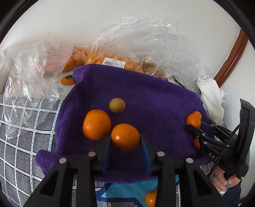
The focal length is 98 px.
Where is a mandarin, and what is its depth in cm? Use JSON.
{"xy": [125, 136], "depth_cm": 10.0}
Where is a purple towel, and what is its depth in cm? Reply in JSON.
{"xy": [143, 98], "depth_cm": 21.4}
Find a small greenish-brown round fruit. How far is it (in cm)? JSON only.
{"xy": [117, 105], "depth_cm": 16.0}
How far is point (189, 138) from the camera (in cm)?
18.6
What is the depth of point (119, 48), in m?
0.234
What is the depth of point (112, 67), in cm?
19.9
